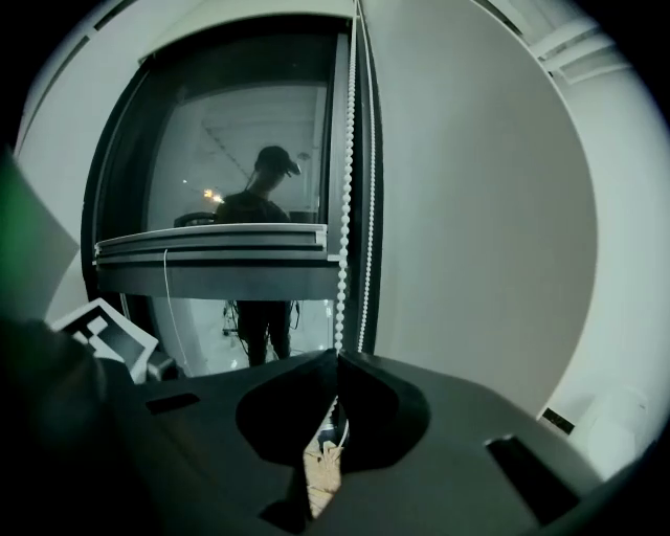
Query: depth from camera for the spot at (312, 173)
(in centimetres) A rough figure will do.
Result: 26 cm
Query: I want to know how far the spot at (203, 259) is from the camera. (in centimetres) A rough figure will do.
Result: 23 cm
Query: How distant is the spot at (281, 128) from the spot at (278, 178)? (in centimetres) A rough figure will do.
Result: 11 cm
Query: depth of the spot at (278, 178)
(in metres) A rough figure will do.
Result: 0.26 m
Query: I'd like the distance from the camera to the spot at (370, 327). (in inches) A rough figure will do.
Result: 10 in
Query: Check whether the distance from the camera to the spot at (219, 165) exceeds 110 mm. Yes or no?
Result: yes
